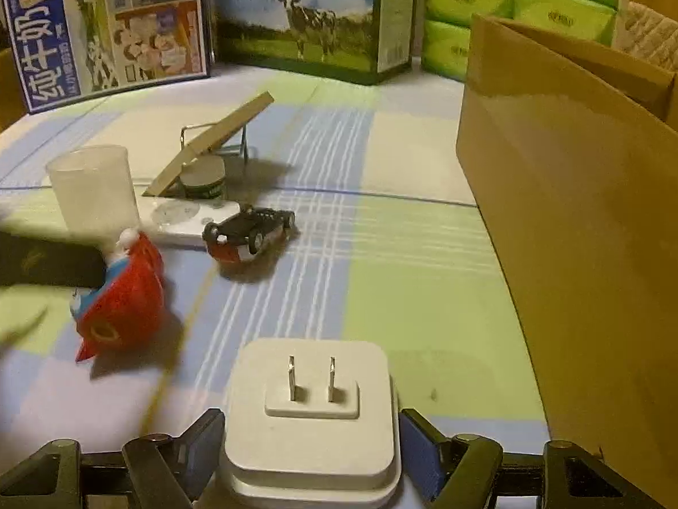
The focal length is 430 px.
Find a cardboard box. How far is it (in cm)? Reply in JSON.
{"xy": [625, 210], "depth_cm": 10.4}
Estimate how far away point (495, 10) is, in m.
0.39
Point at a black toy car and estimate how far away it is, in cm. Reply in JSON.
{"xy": [234, 241], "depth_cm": 21.2}
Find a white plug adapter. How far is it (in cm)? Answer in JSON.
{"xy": [311, 440], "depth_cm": 11.9}
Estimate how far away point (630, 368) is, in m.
0.10
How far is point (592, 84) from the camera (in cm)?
11.1
